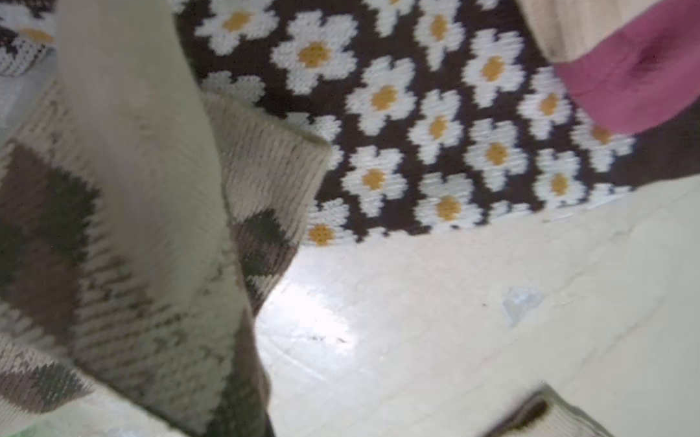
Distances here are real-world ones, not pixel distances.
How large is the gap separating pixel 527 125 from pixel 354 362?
0.329 feet

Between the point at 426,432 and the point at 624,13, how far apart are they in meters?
0.161

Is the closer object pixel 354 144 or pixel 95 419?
pixel 354 144

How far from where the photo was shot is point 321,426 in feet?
0.616

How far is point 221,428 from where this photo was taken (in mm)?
74

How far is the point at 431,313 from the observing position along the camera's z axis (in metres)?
0.178

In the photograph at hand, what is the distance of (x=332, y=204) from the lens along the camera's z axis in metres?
0.125

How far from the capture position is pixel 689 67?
0.138 meters

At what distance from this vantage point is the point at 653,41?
13.1 centimetres

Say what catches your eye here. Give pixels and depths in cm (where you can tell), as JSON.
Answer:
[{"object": "crumpled argyle sock", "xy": [55, 280]}, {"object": "daisy sock", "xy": [428, 98], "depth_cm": 12.6}]

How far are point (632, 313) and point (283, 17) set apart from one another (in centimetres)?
18.2

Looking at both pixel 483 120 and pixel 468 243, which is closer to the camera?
pixel 483 120

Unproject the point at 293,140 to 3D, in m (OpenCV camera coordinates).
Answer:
(-0.015, -0.019, 0.109)

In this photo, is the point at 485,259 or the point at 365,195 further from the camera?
the point at 485,259

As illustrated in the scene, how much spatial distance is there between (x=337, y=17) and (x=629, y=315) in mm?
172

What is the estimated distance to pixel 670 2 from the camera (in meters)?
0.125

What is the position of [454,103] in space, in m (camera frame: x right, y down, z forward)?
(0.028, -0.032, 0.134)

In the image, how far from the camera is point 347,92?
112mm
